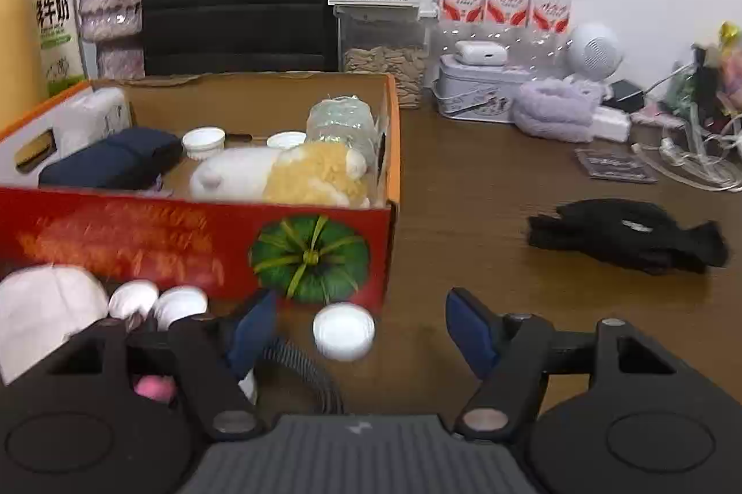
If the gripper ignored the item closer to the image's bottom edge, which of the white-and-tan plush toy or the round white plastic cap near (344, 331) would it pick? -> the white-and-tan plush toy
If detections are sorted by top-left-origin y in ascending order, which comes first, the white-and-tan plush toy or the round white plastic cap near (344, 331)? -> the white-and-tan plush toy
